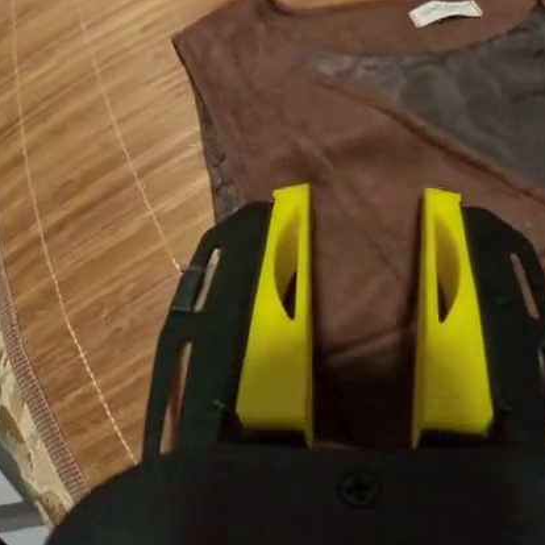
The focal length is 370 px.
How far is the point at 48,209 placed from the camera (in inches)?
8.89

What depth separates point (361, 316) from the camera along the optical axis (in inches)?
6.98

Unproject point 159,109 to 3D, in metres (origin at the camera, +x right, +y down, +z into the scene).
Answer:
(-0.079, -0.103, 0.229)

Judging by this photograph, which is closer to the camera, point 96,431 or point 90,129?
point 96,431

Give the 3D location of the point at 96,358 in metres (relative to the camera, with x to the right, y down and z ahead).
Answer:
(-0.098, 0.050, 0.198)

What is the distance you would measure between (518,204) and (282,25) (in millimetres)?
205

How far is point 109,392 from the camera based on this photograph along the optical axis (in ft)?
0.632

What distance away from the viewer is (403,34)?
0.215m

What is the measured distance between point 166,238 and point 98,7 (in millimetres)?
252

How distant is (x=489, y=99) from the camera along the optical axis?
19.3 cm

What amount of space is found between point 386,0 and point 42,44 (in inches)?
12.30

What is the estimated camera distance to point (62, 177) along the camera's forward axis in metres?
0.230

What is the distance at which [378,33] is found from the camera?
21.8 centimetres

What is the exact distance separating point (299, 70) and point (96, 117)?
0.147 metres

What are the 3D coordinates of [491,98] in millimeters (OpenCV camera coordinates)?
(141, -112, 193)

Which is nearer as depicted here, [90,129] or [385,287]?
[385,287]

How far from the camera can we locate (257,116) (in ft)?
0.705

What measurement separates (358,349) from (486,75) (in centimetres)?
19.9

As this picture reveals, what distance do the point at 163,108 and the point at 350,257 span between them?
15.7 centimetres

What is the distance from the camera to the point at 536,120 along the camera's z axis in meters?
0.184
